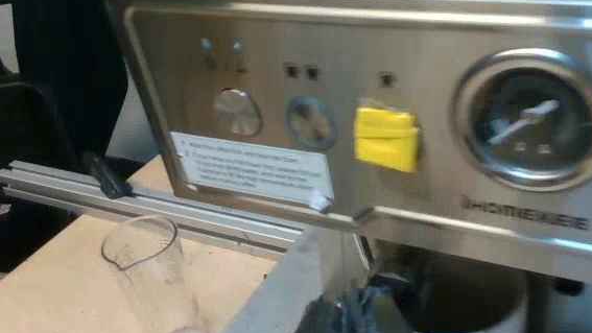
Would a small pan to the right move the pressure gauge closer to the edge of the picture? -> no
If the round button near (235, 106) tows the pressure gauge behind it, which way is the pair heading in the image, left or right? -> left
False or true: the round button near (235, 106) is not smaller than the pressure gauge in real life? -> false
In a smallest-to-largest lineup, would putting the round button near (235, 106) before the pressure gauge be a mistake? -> no
